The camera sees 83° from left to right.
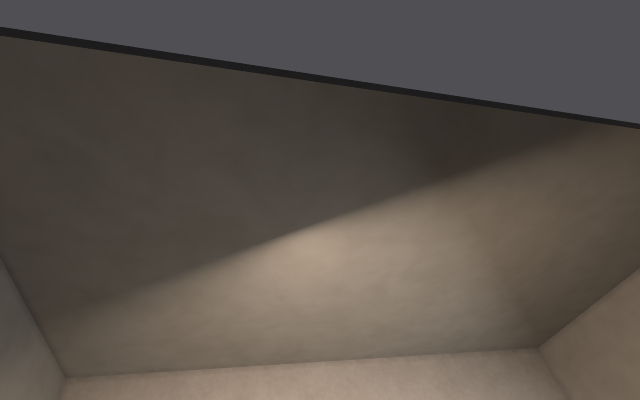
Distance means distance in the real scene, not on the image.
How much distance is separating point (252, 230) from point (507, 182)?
1.60 meters

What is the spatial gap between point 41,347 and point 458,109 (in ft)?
10.33

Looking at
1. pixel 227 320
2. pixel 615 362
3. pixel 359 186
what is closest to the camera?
pixel 359 186

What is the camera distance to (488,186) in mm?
2270

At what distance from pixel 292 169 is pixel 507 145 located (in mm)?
1220

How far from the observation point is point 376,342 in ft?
11.59

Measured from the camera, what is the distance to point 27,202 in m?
1.81

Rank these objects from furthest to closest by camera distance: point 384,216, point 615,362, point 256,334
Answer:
point 615,362 → point 256,334 → point 384,216

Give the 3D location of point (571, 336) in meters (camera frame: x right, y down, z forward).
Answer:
(2.719, 1.476, 3.950)

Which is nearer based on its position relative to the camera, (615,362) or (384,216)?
(384,216)

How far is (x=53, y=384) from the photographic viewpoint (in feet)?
9.25

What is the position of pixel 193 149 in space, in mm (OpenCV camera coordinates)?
(-608, -243, 1755)

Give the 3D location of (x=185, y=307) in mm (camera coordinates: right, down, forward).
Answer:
(-969, 774, 2631)

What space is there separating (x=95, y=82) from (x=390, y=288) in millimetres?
2361

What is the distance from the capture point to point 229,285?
8.322ft

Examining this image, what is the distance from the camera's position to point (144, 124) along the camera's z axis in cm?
162.9

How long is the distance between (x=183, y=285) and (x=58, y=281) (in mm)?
720

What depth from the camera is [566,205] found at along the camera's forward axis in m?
2.53

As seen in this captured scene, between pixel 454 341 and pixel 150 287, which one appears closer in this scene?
pixel 150 287

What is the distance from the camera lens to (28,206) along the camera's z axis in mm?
1826

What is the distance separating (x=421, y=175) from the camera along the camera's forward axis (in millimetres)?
2114

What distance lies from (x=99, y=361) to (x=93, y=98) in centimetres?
239.5

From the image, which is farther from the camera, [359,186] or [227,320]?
[227,320]
